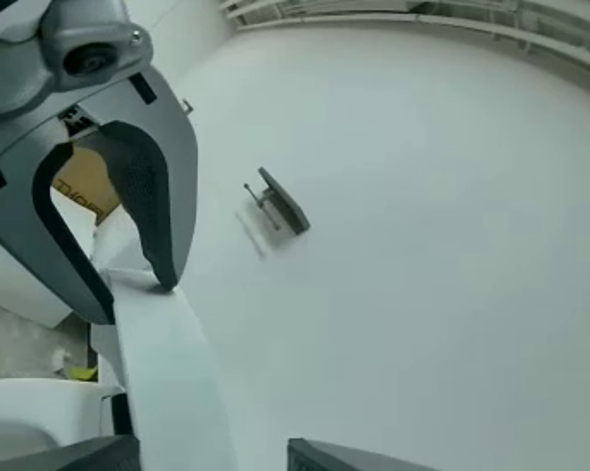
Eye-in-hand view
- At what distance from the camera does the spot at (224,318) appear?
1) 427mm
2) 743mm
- 2)
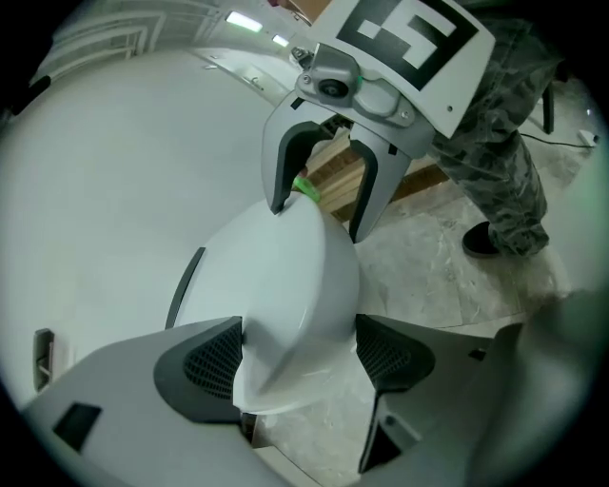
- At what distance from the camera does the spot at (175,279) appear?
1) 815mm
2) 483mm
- 2)
